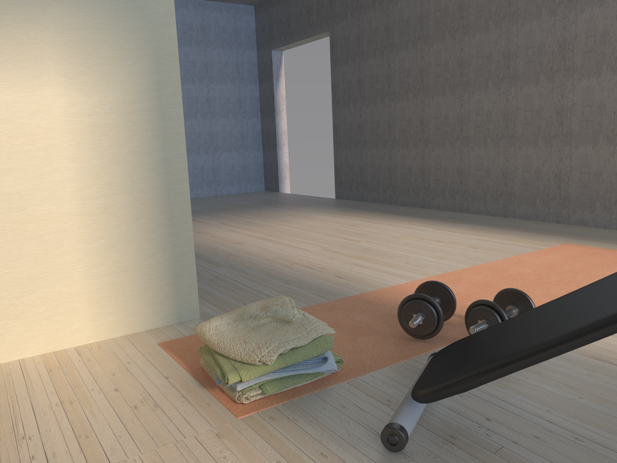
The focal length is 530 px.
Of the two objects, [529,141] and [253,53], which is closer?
[529,141]

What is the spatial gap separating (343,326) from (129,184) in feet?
3.39

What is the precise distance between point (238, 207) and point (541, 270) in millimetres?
4090

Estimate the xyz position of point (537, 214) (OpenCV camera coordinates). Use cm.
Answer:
(192, -14, 448)

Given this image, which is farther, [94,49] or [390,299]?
[390,299]

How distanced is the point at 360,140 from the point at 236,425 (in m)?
5.17

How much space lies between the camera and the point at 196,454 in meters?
1.33

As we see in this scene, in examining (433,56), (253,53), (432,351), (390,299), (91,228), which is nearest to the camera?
(432,351)

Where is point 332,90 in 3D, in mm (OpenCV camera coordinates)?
(303, -1752, 6625)

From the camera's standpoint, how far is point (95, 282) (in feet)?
6.92

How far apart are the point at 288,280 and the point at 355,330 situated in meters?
0.89

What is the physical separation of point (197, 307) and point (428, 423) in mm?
1251

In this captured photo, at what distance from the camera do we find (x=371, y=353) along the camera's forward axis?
190 centimetres

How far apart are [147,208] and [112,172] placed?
20 centimetres

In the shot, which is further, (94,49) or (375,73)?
(375,73)

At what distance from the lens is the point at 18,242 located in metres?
1.95

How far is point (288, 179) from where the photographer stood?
8.13 metres

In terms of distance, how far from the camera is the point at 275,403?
1564 millimetres

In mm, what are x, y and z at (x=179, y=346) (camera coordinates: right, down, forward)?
(-495, 439, 2046)

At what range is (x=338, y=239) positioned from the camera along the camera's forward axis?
408 centimetres

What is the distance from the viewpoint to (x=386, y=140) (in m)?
5.92

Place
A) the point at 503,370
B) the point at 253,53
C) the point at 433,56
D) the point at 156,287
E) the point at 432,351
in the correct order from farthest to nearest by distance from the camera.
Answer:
the point at 253,53, the point at 433,56, the point at 156,287, the point at 432,351, the point at 503,370

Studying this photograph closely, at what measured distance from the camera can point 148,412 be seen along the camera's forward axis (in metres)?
1.55
